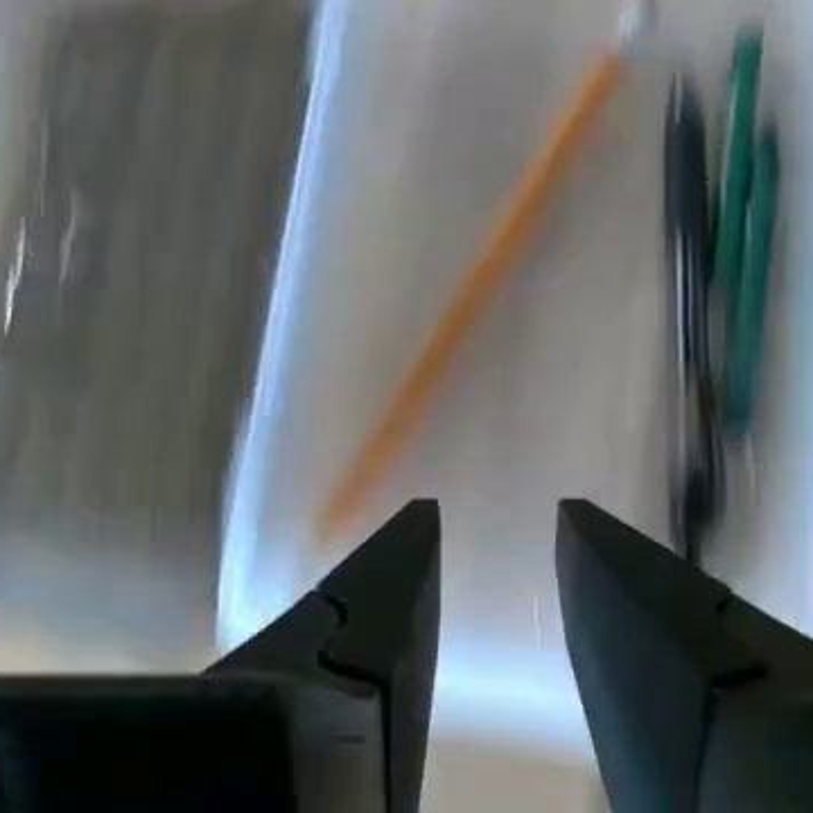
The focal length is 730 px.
**Which side of the green pen located at <755, 226>, right or left in the image, would need padding to protect it from a sideways knock against the orange pencil located at <473, 285>?**
left

**Sweeping the green pen located at <755, 226> closer to the orange pencil located at <473, 285>: fingers go on which side of the green pen located at <755, 226>, left or right, in the camera view?**
right

**Sorting detections by x ascending, would the black pen located at <689, 339> come after or before an object sitting exactly at the image centre?**
after

